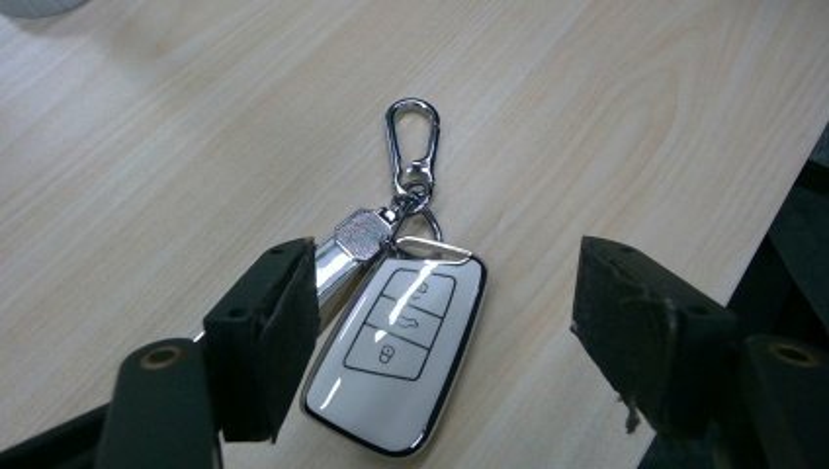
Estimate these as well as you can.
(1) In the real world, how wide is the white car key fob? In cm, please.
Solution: It measures about 3.9 cm.
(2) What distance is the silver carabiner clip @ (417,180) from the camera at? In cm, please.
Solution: Its depth is about 16.3 cm.
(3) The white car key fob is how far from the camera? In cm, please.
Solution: Roughly 12.7 cm.
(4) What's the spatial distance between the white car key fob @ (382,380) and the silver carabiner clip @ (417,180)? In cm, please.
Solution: Best guess: 7.4 cm.
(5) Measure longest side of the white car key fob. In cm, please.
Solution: Roughly 6.8 cm.
